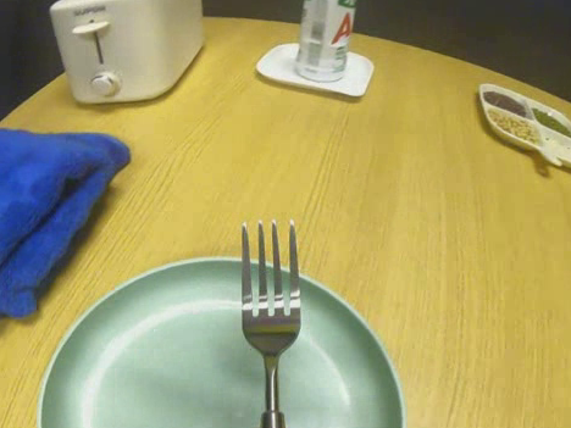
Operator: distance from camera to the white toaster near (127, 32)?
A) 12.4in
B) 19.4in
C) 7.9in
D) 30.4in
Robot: A)
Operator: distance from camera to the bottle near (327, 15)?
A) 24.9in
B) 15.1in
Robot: B)
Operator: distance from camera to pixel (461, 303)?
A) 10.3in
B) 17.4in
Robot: A)
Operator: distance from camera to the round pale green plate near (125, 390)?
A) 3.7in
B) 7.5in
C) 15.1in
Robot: B)
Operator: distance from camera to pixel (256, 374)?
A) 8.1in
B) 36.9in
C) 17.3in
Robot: A)
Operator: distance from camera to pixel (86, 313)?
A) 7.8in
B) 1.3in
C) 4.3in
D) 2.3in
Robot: A)
